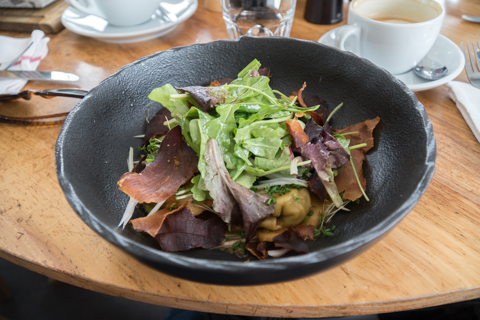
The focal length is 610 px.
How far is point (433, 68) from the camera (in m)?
0.72
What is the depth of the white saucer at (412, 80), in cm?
72.6
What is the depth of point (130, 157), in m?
0.63
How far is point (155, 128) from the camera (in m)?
0.65
